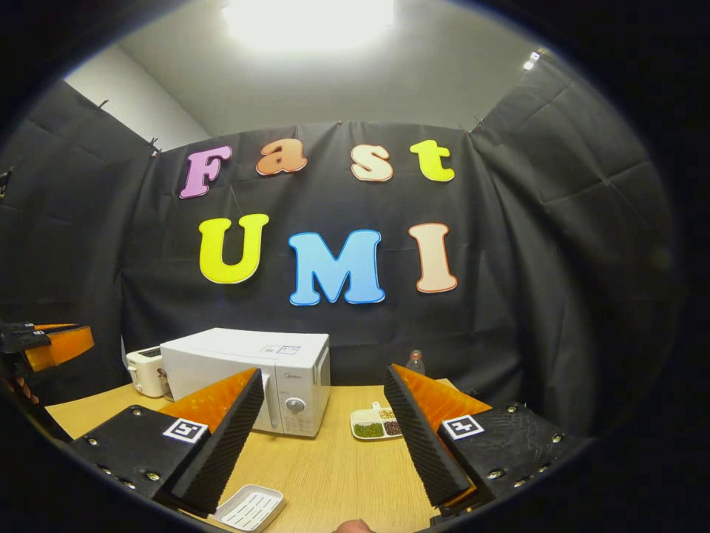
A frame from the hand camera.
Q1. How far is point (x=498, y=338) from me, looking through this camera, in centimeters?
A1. 79.2 cm

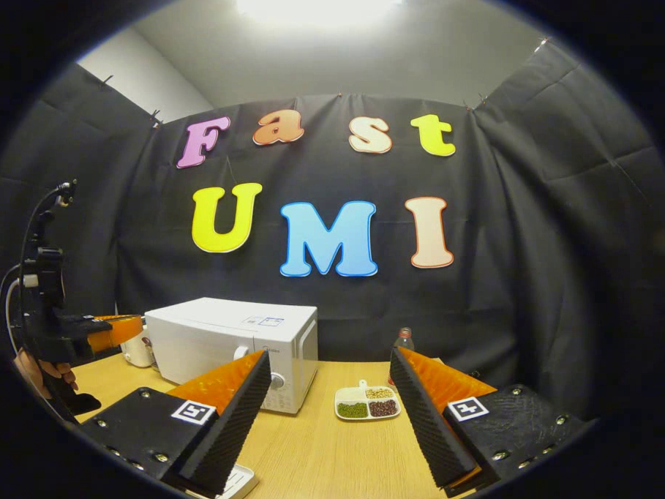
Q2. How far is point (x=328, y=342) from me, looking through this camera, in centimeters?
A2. 79.1 cm

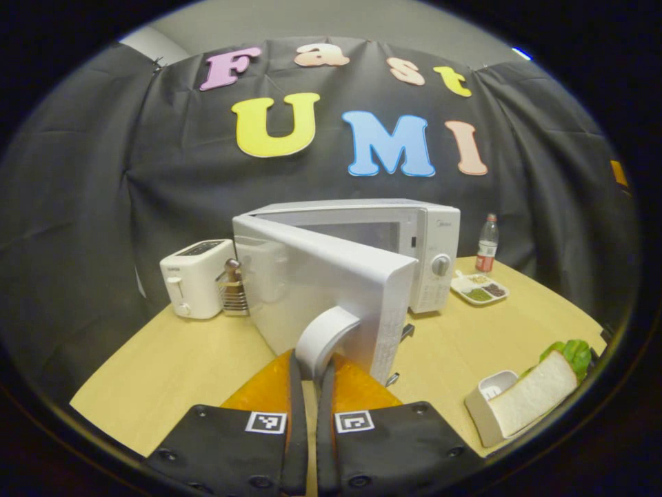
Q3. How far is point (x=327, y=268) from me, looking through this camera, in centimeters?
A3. 14.1 cm

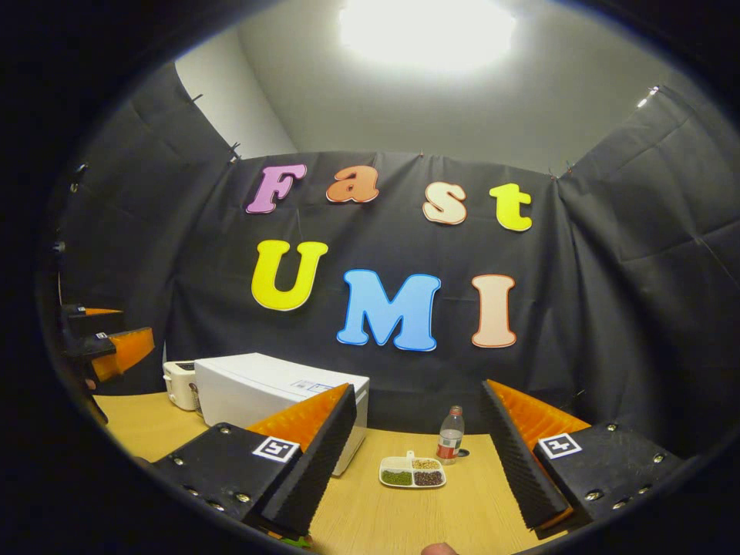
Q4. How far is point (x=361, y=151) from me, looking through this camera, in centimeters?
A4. 110.7 cm

